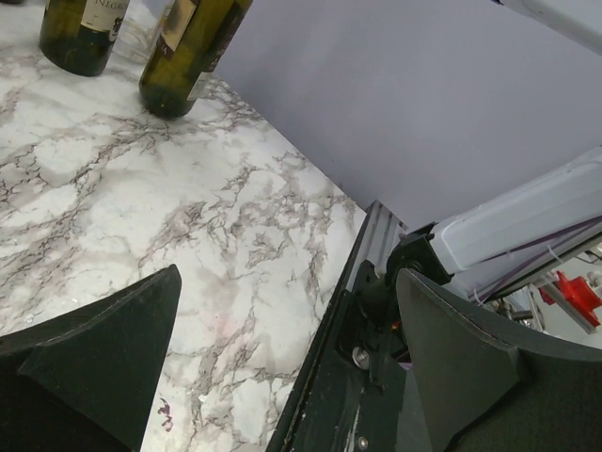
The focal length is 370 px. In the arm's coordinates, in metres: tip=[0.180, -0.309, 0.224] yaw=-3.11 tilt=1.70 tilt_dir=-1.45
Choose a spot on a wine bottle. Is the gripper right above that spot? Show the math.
Wine bottle: at (199, 27)
Where the gripper would land: (120, 437)
Gap right in the image ≈ -0.097 m (measured in the arm's xy plane; from this camera angle, the point appears right of the landing spot)
Gap up in the image ≈ 0.377 m
Image right, in the arm's axes = (cos(yaw), sin(yaw)) = (cos(-3.11), sin(-3.11)) = (-1.000, -0.032)
Image up, in the arm's axes = (-sin(yaw), cos(yaw)) = (0.032, -1.000)
Move = gap right × image right + gap up × image up = -0.097 × (-1.000, -0.032) + 0.377 × (0.032, -1.000) = (0.109, -0.374) m
Target = tip + move = (0.180, -0.309) + (0.109, -0.374) = (0.289, -0.683) m
Length of the move = √(0.109² + (-0.374)²) = 0.390 m
Lined up (within 0.02 m)? 0.390 ≥ 0.02, so no
